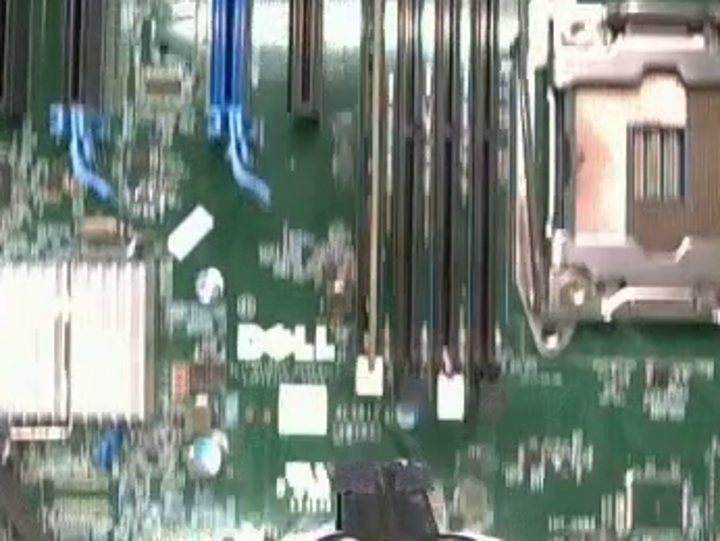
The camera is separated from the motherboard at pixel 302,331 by nine inches.
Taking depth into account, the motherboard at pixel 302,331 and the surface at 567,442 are three inches apart.
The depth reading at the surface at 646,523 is nine inches.
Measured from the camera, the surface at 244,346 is nine inches away.
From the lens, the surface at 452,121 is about nine inches away.
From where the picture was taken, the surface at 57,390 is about eight inches away.
